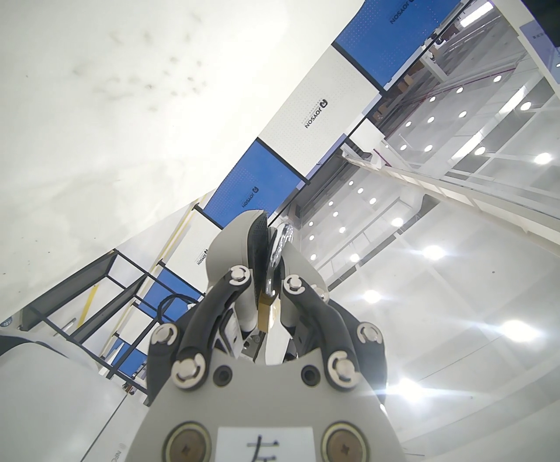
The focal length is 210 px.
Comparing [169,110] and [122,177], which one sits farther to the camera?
[122,177]

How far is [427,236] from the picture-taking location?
8108 millimetres

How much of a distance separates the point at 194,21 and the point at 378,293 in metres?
9.99

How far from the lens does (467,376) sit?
522.1 cm

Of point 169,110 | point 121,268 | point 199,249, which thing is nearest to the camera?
point 169,110

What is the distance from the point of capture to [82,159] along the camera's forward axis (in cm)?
13.9

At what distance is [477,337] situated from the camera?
538.0cm

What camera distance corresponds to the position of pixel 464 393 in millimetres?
5107

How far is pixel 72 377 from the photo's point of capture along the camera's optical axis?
1.069 feet

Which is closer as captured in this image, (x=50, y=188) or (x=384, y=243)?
(x=50, y=188)

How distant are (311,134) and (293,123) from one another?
0.29 meters

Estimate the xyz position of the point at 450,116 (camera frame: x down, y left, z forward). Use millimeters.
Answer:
(-5481, -8468, 9306)

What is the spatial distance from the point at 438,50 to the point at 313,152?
14308mm

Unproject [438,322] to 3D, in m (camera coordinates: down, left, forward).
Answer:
(2.996, -5.456, 6.544)

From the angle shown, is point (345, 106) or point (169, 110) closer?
point (169, 110)

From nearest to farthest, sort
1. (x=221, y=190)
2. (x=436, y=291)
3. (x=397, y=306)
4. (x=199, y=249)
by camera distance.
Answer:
(x=221, y=190) → (x=199, y=249) → (x=436, y=291) → (x=397, y=306)

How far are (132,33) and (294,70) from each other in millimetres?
386

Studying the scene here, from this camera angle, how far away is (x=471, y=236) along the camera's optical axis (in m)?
6.56

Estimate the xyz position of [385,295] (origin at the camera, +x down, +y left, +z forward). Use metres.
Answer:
(2.598, -4.607, 8.381)

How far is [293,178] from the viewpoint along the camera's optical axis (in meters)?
3.15

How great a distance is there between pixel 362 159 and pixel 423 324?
8621mm

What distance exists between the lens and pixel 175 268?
4248 mm

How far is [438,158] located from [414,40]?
8684 millimetres
